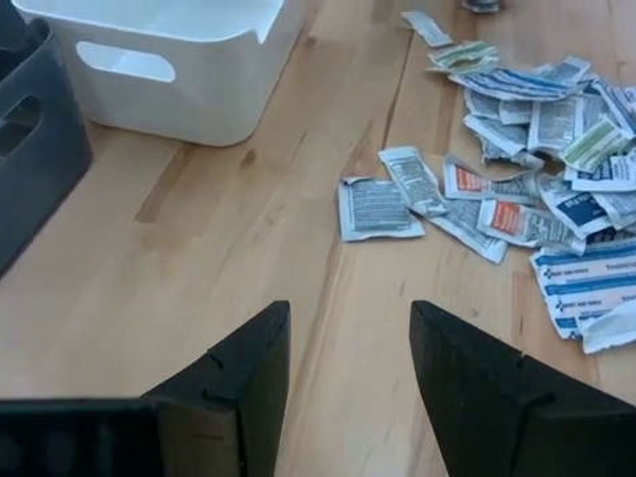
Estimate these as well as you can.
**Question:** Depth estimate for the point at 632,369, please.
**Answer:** Approximately 207 millimetres.

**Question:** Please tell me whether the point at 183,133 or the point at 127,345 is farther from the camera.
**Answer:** The point at 183,133.

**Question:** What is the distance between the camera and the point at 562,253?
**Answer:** Approximately 238 millimetres.

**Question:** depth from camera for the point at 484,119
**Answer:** Approximately 298 millimetres.

